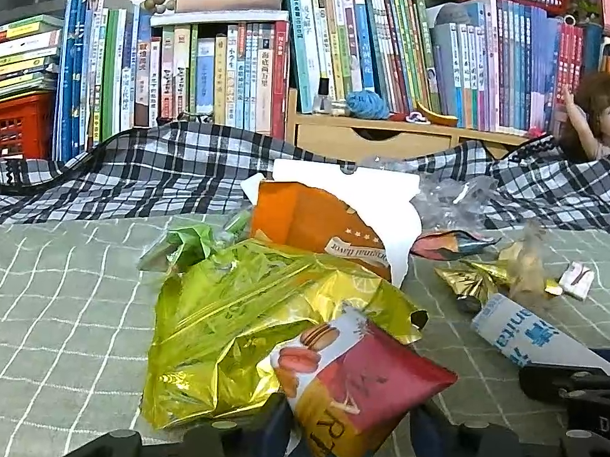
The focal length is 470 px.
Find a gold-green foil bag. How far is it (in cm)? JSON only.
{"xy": [253, 296], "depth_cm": 22.6}
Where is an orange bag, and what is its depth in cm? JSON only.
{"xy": [292, 214], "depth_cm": 28.5}
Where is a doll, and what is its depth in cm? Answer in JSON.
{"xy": [608, 112], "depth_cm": 59.0}
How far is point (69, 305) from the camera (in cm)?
27.5
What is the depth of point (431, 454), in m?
0.10
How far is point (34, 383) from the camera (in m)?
0.20
